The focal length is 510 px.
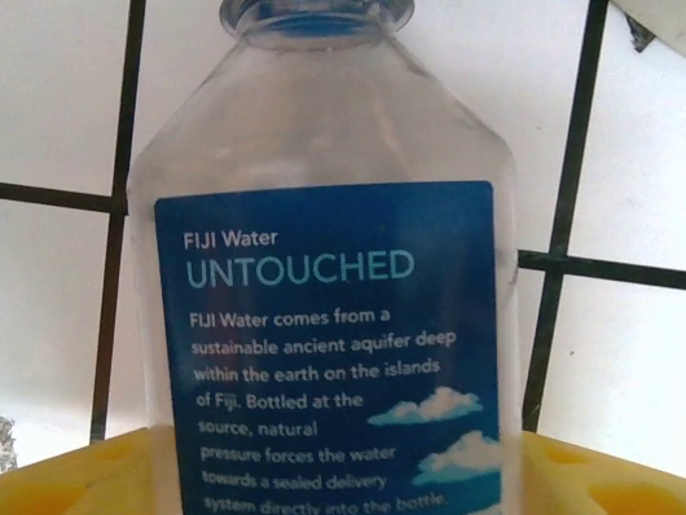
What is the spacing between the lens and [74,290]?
0.121 m

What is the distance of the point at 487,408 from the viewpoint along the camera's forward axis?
76 millimetres

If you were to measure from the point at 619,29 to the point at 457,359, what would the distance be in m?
0.080

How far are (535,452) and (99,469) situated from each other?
2.60 inches

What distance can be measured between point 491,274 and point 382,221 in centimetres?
1.9

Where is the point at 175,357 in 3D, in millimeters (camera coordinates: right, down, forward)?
(-25, 15, 76)

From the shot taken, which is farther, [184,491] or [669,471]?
[669,471]

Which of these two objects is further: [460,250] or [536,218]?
[536,218]

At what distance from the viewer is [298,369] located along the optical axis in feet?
0.233

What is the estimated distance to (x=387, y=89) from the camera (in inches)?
3.52

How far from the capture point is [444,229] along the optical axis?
0.073 m

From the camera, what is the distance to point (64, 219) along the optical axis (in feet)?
0.394

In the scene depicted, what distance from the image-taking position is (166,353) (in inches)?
3.04

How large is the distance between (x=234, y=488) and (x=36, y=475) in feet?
0.093

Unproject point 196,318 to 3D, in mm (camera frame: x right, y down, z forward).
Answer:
(-21, 9, 73)

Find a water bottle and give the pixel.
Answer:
(325,280)

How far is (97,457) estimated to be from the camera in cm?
7.7

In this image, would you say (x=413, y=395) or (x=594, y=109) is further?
(x=594, y=109)
